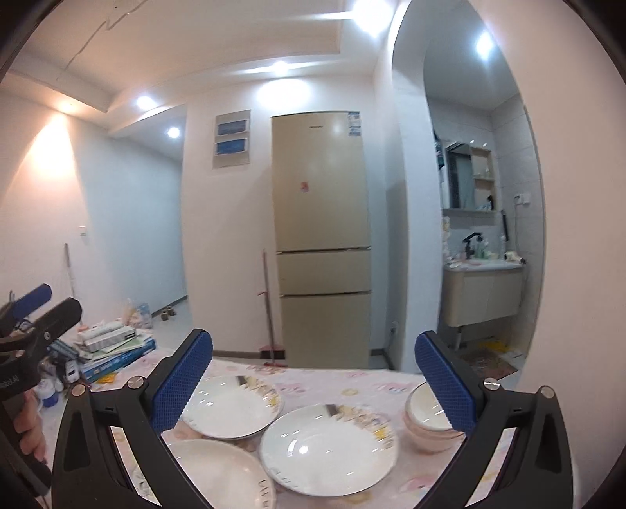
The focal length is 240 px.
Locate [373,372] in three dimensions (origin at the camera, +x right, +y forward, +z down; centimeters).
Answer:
(15.1, 53.0, 26.8)

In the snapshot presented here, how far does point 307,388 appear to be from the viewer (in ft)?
1.58

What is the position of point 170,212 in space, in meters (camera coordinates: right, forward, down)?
(-2.251, 3.314, -0.782)

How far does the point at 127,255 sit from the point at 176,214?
130.8cm

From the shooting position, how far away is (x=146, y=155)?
8.410ft

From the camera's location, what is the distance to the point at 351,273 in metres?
1.32

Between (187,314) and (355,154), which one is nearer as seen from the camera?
(355,154)

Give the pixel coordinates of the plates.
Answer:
(219, 473)

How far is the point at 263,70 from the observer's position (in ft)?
4.99

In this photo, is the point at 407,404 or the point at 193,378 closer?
the point at 193,378

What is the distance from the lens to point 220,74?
1.48 meters

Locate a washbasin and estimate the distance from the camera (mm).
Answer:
(483, 289), 1366 mm

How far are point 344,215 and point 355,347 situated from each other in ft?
2.56

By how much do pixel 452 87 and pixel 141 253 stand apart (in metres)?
4.01

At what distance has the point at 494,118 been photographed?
152.7 centimetres

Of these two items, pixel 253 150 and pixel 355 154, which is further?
pixel 253 150

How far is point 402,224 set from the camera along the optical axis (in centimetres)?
146.2

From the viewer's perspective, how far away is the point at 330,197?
1.28m

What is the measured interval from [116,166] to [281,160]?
241.4 cm

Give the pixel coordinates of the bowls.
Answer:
(428,422)
